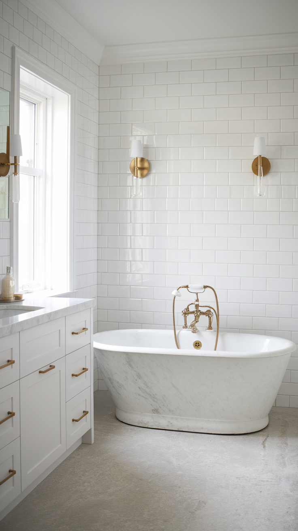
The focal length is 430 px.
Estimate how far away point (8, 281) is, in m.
2.670
